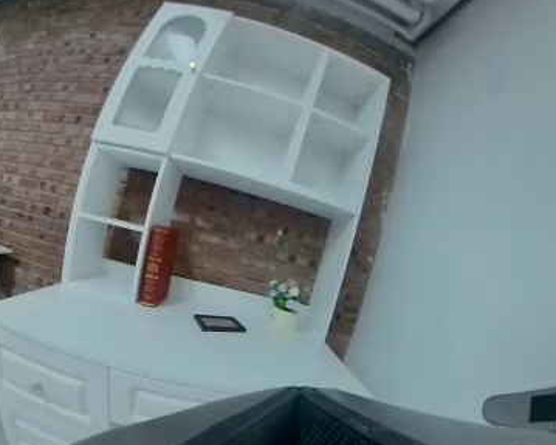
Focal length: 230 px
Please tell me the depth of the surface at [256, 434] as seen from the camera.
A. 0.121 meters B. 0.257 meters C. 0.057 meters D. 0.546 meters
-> C
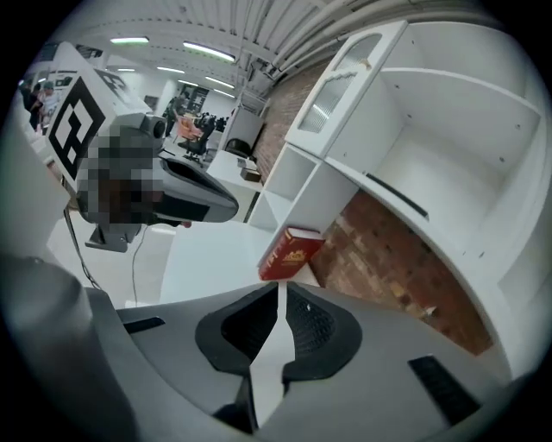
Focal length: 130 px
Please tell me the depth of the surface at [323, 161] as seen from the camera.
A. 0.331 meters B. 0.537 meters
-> A
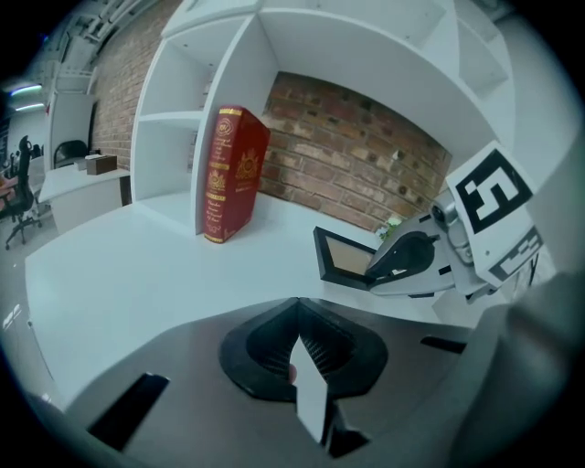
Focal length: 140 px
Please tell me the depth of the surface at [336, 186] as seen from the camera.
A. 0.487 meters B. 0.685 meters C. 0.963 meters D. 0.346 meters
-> A
